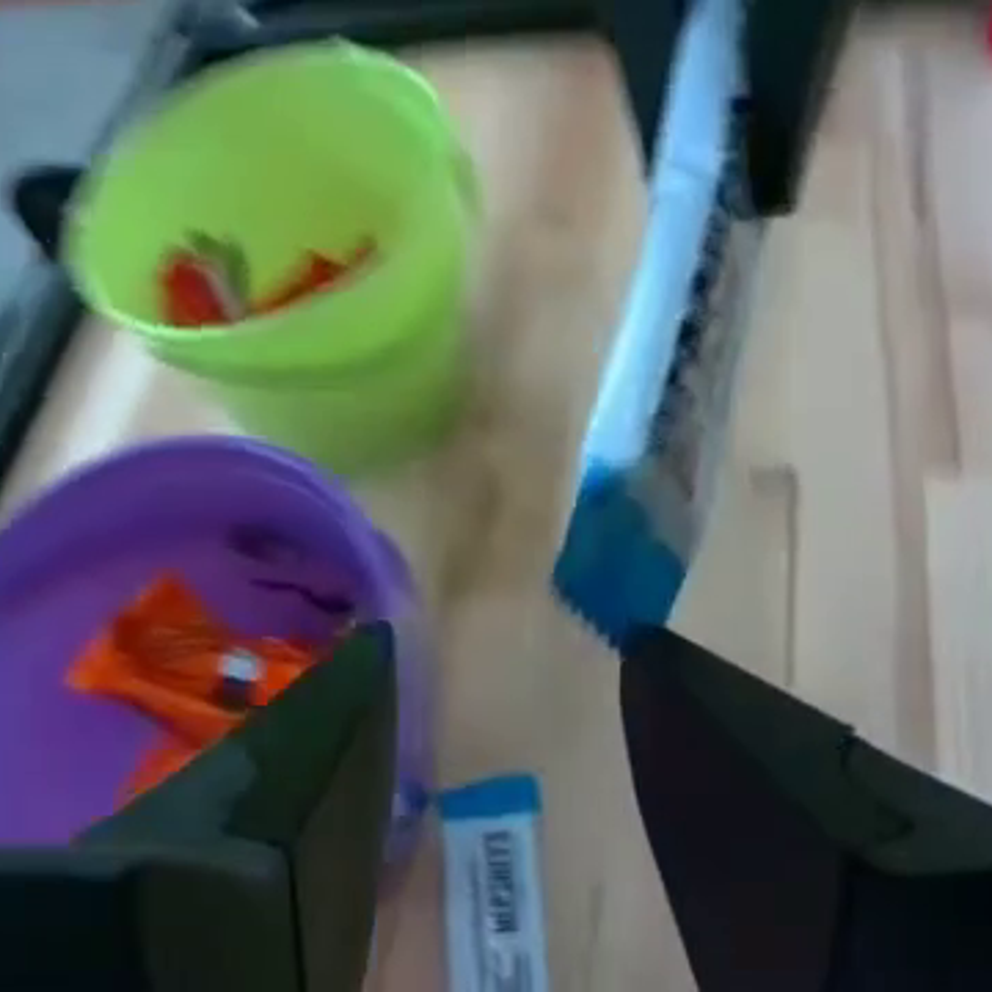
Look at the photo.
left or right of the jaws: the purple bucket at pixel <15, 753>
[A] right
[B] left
B

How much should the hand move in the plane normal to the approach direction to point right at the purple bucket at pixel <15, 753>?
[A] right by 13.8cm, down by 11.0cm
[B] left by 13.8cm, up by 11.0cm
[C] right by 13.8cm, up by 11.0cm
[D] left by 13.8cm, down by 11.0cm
D

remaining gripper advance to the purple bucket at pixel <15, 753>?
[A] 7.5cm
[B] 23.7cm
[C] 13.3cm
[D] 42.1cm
C

